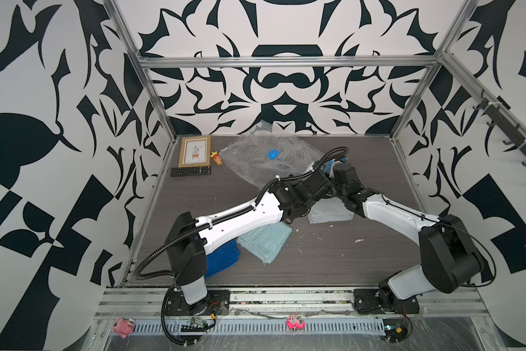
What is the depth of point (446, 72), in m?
0.867
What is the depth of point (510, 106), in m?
0.669
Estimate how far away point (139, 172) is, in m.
0.994
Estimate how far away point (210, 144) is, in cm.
117.5
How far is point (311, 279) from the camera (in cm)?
80.6
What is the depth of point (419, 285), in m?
0.549
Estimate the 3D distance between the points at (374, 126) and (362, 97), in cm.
20.2
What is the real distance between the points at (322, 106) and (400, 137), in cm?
46.7
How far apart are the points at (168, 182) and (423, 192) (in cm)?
115.9
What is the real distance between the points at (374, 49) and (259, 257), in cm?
90.9
